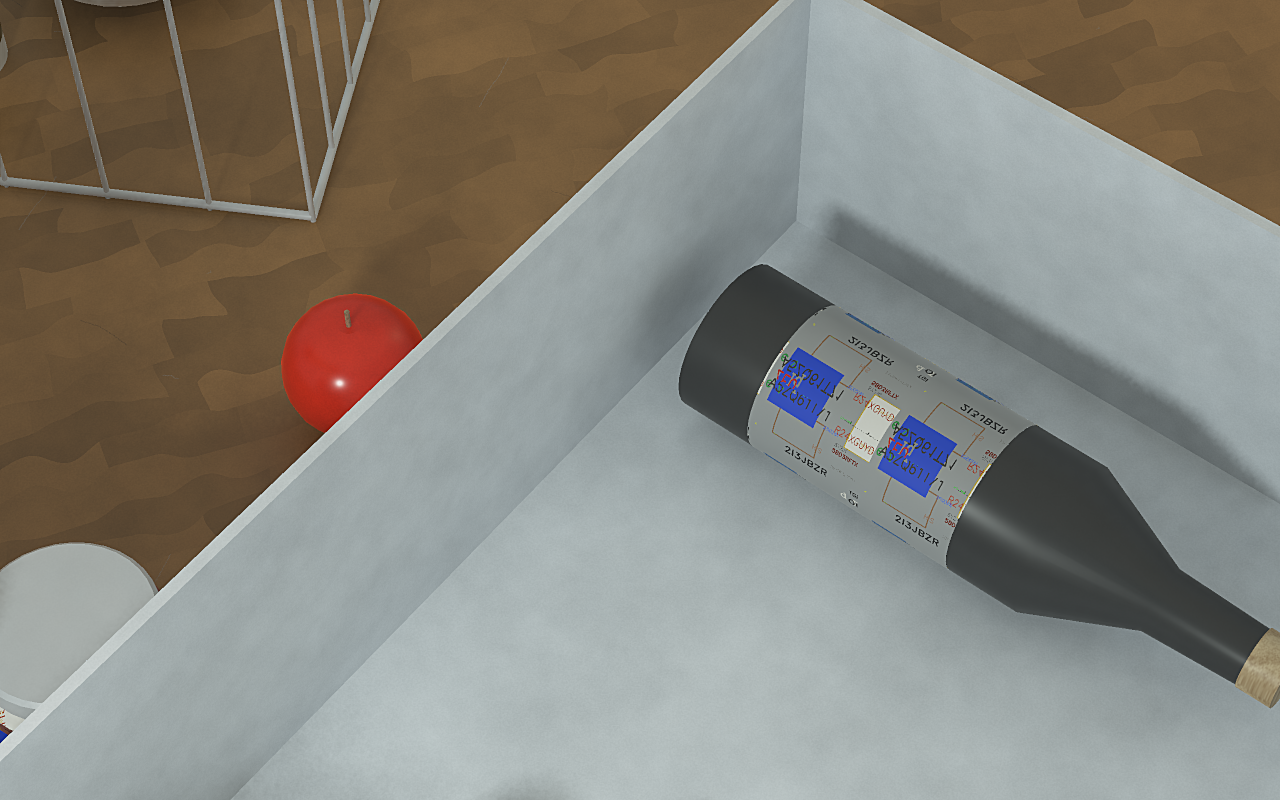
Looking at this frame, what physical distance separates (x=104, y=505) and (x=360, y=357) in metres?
0.143

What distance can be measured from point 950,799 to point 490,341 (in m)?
0.280

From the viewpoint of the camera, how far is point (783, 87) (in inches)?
48.55

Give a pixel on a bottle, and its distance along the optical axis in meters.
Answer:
(954, 474), 1.157 meters

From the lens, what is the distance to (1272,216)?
52.65 inches

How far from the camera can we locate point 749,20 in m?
1.420

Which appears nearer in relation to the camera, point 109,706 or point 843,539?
point 109,706

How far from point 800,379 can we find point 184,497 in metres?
0.296

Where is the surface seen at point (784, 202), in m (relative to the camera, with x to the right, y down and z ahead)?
(0.071, -0.098, 1.308)

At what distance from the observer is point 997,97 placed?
3.831ft

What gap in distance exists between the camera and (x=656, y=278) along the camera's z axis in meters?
1.228

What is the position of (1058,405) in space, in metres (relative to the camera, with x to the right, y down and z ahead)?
(0.200, 0.003, 1.265)

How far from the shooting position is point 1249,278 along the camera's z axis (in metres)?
1.139

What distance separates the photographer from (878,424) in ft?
3.844

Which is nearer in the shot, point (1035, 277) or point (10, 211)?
point (1035, 277)

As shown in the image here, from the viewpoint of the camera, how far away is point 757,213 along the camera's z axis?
4.222 ft

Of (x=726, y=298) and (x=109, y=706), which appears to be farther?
(x=726, y=298)

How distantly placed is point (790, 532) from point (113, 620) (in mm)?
321
